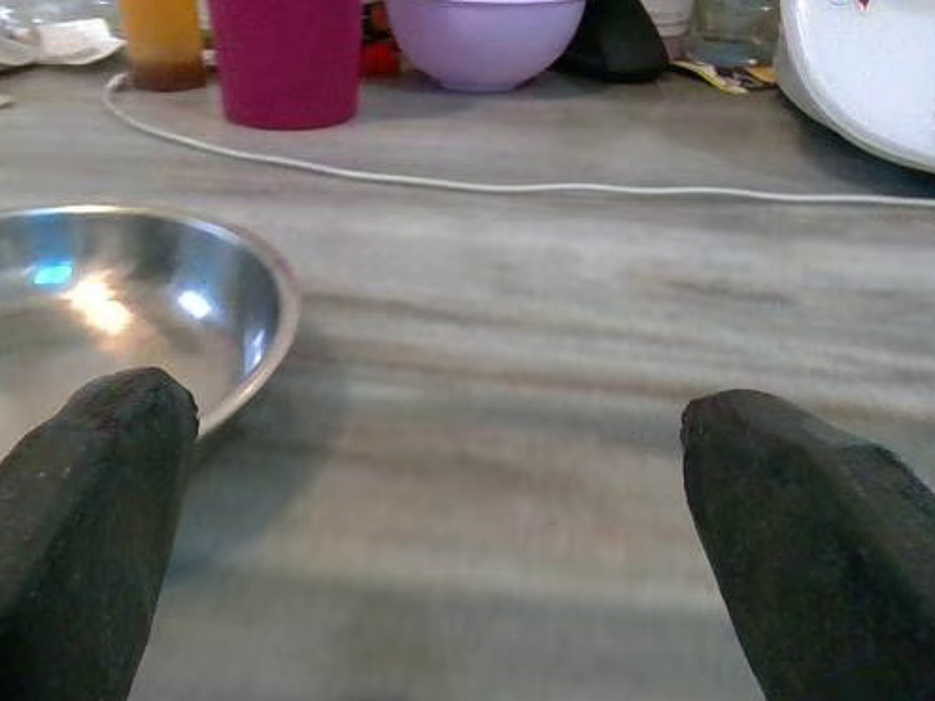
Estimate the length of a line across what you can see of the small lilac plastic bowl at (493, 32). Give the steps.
Actual size ≈ 11.9 cm
Edges: (393, 32), (575, 32)
Apparent size = 575 - 393 = 182 px
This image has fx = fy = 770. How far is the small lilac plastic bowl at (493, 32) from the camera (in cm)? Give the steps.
Distance from the camera = focal length × actual size / apparent size = 770 × 11.9 / 182 = 50.3 cm
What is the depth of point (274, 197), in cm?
35.7
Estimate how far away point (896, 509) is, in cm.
6.7
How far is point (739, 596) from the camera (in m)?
0.087
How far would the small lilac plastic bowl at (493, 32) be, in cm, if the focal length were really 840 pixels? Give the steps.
Distance from the camera = focal length × actual size / apparent size = 840 × 11.9 / 182 = 54.9 cm
